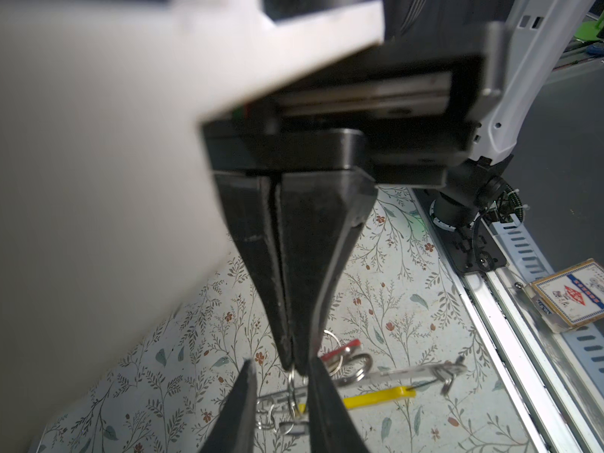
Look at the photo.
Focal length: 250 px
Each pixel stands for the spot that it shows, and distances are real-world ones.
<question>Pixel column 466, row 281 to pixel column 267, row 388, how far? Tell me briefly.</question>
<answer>~33.8 cm</answer>
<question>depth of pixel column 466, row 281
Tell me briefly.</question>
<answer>Close to 41.2 cm.</answer>
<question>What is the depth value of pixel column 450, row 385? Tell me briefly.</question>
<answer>Depth: 34.4 cm.</answer>
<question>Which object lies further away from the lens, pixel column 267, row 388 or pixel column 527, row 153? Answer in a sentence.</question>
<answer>I think pixel column 527, row 153.</answer>
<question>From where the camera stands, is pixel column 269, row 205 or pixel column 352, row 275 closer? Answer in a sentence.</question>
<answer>Pixel column 269, row 205 is closest.</answer>
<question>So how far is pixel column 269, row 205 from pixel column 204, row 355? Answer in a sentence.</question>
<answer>I'd say 43.0 cm.</answer>
